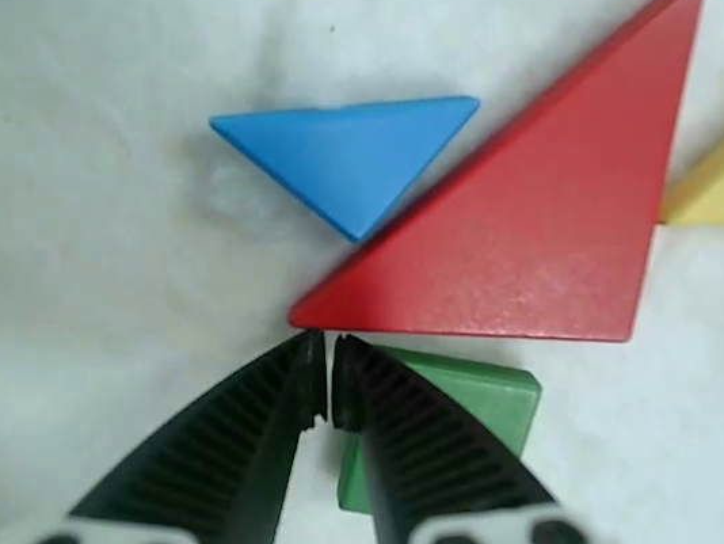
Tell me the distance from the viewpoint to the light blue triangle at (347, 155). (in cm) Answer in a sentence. Seen from the camera, the light blue triangle at (347, 155) lies at a depth of 10.9 centimeters.
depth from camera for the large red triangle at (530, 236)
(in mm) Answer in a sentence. Relative to the camera, the large red triangle at (530, 236) sits at a depth of 119 millimeters.
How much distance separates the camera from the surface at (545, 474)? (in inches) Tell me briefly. The surface at (545, 474) sits 5.7 inches from the camera.
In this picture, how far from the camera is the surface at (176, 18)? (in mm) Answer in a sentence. Along the camera's viewing axis, the surface at (176, 18) is 108 millimeters out.
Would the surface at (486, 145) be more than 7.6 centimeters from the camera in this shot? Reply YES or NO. YES.
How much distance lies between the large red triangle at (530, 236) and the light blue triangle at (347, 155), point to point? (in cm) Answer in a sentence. The Euclidean distance from the large red triangle at (530, 236) to the light blue triangle at (347, 155) measures 3.9 centimeters.
